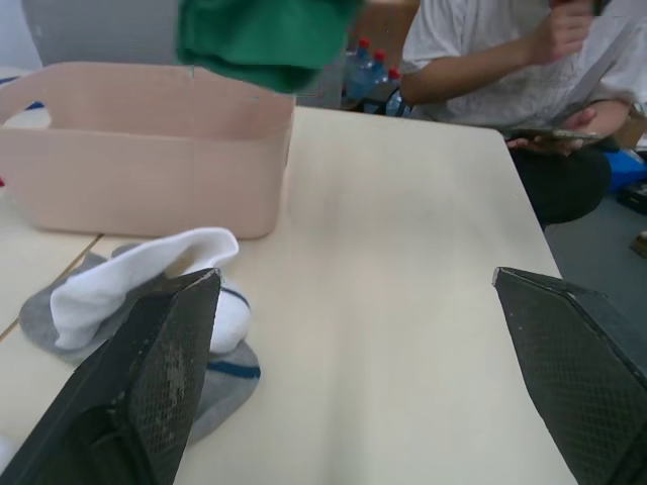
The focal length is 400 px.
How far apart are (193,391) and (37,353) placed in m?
0.228

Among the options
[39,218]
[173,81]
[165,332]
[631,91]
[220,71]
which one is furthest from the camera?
[631,91]

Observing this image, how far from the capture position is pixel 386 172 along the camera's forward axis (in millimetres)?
447

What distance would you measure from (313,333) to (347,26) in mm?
187

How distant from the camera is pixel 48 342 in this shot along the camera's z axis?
24.1 centimetres

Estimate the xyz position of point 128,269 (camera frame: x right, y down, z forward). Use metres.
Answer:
(-0.113, 0.017, 0.233)

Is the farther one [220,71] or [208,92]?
[208,92]

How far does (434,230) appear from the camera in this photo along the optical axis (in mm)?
367

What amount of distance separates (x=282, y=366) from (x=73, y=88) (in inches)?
13.67

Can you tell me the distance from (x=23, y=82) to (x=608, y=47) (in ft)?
3.372

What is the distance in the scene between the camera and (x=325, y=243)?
34.5 cm

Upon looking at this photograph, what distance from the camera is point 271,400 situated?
0.230 meters

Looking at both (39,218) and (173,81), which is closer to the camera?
(39,218)

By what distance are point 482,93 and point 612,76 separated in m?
0.268

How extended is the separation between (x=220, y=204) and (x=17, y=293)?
0.510ft

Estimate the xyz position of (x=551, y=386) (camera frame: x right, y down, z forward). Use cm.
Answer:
(4.5, 2.8, 7.7)

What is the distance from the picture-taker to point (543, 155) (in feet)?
2.894

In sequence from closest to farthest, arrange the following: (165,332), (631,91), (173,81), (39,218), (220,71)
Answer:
1. (165,332)
2. (220,71)
3. (39,218)
4. (173,81)
5. (631,91)

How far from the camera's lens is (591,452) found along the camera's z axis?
65 millimetres

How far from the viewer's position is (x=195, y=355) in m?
0.081

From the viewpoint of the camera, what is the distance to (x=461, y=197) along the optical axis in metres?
0.416

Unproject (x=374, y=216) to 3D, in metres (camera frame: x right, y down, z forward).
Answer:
(0.049, -0.023, 0.379)
